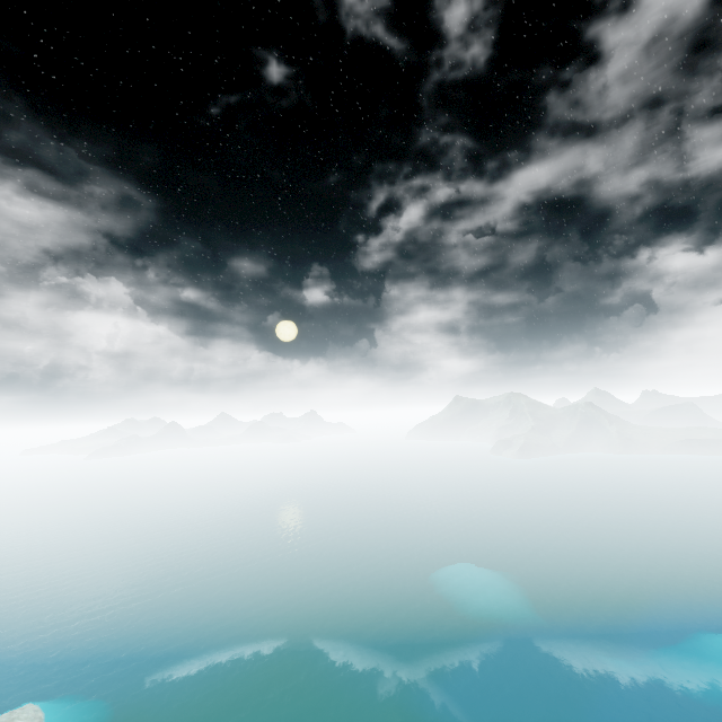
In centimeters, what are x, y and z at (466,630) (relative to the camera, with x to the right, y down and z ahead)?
(2111, 5385, 7225)

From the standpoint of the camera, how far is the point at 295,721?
188 ft

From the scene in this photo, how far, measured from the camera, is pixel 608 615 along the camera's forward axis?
250ft

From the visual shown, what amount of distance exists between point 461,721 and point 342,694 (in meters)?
19.5

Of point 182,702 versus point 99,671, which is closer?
point 182,702

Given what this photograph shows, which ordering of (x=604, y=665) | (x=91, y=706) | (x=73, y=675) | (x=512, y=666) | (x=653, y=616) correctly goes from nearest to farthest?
1. (x=91, y=706)
2. (x=604, y=665)
3. (x=512, y=666)
4. (x=73, y=675)
5. (x=653, y=616)

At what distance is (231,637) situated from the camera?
7575 cm

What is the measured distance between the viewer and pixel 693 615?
7212 cm

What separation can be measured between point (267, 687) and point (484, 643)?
4089cm

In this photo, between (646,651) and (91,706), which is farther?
(646,651)

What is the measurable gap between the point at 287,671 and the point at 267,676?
11.9 feet

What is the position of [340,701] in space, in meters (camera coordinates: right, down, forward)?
(-3.44, 56.00, 59.44)

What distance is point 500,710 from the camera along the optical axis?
189 feet

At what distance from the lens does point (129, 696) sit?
60.1 m

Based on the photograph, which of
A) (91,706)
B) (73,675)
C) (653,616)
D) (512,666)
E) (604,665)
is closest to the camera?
(91,706)

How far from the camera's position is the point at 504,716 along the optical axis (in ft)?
184

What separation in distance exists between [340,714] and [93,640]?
197ft

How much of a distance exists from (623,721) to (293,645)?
182ft

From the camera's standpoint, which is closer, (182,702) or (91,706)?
(91,706)

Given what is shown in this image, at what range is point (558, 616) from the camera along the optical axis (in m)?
75.9

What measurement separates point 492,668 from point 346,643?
96.4 feet

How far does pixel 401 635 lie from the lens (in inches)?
3044

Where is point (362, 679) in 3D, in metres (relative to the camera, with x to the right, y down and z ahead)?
(0.31, 57.77, 65.44)
